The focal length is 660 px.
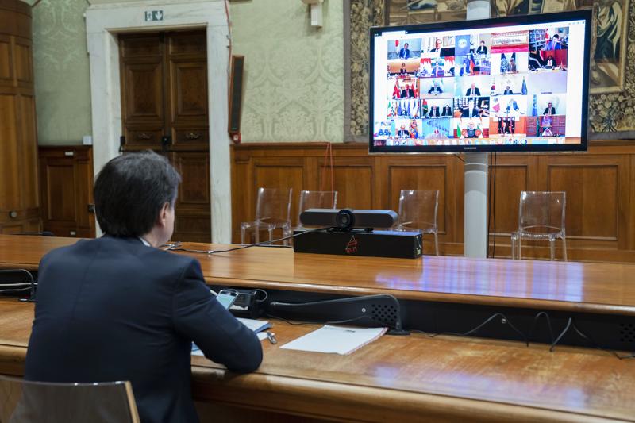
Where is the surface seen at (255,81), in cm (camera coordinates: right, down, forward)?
(-59, -124, 631)

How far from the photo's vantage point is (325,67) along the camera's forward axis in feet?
19.9

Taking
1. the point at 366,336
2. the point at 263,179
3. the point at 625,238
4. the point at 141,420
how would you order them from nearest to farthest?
1. the point at 141,420
2. the point at 366,336
3. the point at 625,238
4. the point at 263,179

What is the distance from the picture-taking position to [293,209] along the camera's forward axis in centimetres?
628

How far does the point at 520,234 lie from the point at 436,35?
6.32ft

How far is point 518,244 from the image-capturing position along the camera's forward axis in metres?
4.85

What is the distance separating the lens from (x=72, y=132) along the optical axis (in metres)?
6.99

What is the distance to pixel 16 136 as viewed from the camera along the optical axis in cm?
657

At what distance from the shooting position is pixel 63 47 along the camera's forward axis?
22.8 ft

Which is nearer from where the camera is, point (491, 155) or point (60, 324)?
point (60, 324)

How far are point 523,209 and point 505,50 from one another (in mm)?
1918

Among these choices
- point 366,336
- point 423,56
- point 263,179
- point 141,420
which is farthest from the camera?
point 263,179

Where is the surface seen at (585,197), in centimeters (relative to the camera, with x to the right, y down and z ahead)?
(217, -12, 535)

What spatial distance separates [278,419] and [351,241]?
35.6 inches

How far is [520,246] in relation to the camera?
16.1 ft

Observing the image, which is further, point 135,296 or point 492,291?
point 492,291

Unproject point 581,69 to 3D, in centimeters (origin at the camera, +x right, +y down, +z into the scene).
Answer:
(130, -70, 325)

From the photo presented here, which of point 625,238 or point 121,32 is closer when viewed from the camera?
point 625,238

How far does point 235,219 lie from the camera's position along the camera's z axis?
646 cm

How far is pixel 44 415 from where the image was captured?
125cm

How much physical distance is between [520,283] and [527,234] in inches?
118

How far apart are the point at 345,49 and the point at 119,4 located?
2.42 m

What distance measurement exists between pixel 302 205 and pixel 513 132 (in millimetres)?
2516
